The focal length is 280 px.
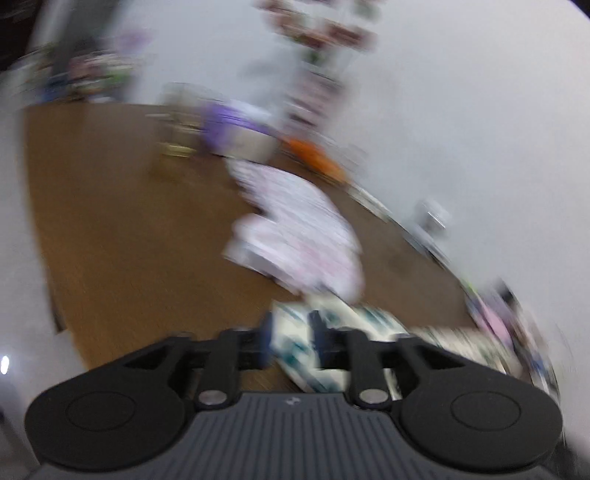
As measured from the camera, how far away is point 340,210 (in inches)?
22.74

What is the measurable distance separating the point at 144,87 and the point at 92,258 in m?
1.426

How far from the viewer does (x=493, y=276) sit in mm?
657

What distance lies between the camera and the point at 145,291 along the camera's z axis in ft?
0.663

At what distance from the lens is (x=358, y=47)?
0.551 meters

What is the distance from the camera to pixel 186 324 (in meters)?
0.203

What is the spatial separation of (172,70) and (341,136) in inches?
37.06

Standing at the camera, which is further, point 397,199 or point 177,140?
point 397,199

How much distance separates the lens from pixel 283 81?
31.76 inches

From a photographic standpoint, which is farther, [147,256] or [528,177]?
[528,177]

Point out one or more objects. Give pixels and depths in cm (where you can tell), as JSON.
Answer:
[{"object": "crumpled pink-and-white garment", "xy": [295, 229], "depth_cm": 34.5}, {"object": "floral garment", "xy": [369, 321]}]

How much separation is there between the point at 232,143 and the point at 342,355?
0.439 meters

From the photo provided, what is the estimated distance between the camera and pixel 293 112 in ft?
2.323

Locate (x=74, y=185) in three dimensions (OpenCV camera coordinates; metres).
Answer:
(-0.250, -0.075, 0.229)

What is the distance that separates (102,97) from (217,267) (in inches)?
50.80

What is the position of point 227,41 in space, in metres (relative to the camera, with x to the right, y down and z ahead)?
(-0.283, -0.850, 0.856)

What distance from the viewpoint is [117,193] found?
10.29 inches

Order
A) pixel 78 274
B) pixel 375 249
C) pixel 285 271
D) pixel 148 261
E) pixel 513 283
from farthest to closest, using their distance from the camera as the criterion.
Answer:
pixel 513 283 → pixel 375 249 → pixel 285 271 → pixel 148 261 → pixel 78 274
